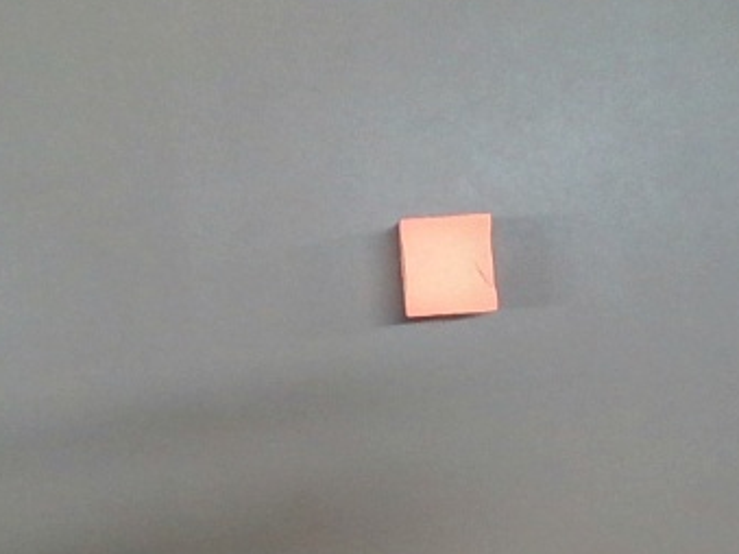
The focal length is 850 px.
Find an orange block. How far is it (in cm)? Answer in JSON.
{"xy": [447, 254], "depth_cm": 54.3}
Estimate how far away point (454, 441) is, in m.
0.622
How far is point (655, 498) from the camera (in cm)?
62.6
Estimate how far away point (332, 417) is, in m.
0.620
